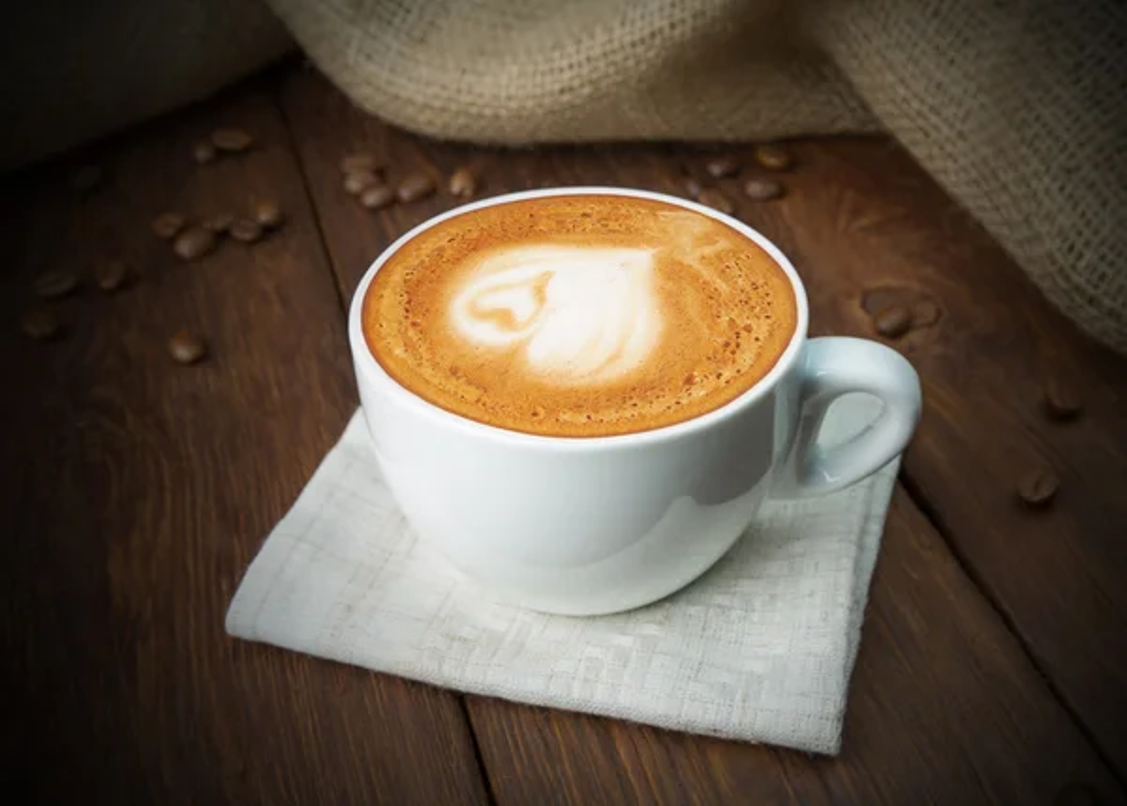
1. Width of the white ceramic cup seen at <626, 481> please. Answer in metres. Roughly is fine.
0.11
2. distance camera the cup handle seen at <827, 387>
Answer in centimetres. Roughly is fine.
37
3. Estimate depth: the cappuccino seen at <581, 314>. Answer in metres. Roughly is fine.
0.37
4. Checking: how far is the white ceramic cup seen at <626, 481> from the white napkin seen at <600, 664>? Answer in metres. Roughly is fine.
0.05
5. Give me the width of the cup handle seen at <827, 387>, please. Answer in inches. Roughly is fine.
1
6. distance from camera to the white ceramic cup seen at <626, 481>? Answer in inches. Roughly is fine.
14
